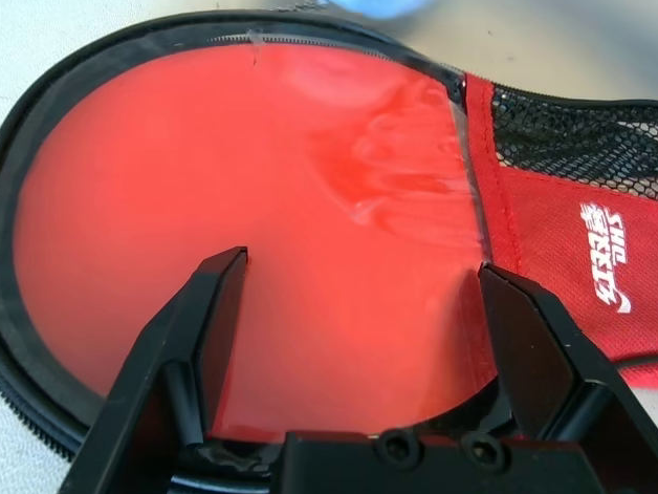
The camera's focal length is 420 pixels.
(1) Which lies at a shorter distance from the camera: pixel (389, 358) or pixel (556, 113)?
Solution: Pixel (389, 358) is nearer the lens.
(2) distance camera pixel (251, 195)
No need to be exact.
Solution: Its depth is about 0.14 m.
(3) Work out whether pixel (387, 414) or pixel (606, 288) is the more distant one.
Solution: Farther: pixel (606, 288)
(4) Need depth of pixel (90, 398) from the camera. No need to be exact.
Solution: I'd estimate 0.11 m.
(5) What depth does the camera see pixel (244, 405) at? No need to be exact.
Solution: Roughly 0.11 m from the viewpoint.
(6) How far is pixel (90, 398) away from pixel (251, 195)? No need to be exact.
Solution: About 0.08 m.
